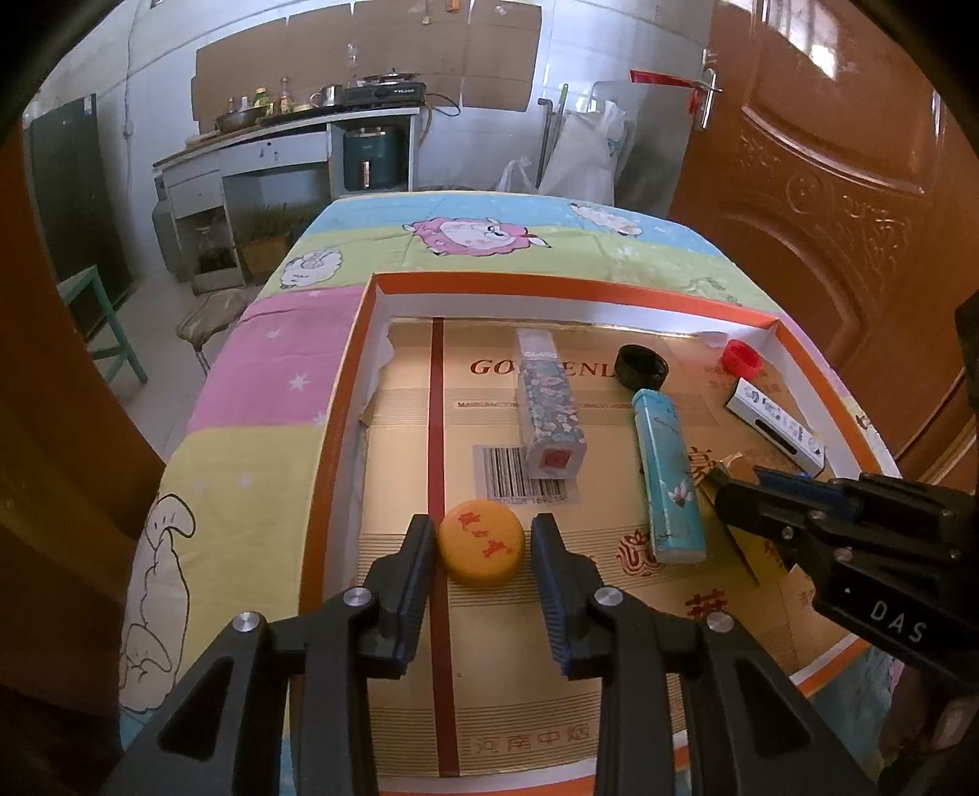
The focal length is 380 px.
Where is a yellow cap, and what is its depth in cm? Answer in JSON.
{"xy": [482, 547], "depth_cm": 11.6}
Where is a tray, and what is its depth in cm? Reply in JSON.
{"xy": [343, 392], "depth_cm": 14.1}
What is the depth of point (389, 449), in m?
0.15
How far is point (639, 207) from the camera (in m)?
1.24
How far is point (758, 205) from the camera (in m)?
0.52
